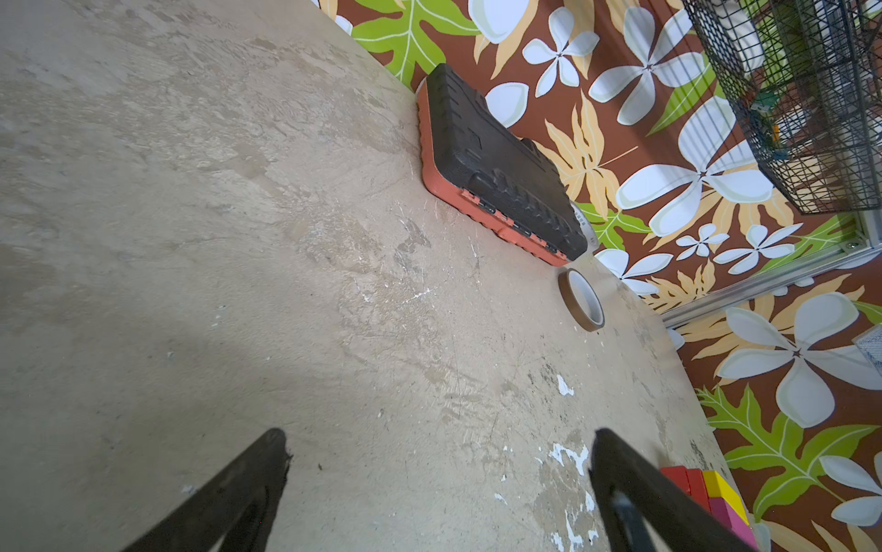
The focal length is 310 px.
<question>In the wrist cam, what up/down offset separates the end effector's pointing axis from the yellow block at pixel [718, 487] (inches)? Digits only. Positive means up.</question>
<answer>-10.5</answer>
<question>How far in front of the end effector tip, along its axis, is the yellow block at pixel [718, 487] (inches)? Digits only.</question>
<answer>5.6</answer>
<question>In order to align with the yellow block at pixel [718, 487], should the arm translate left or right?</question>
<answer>right</answer>
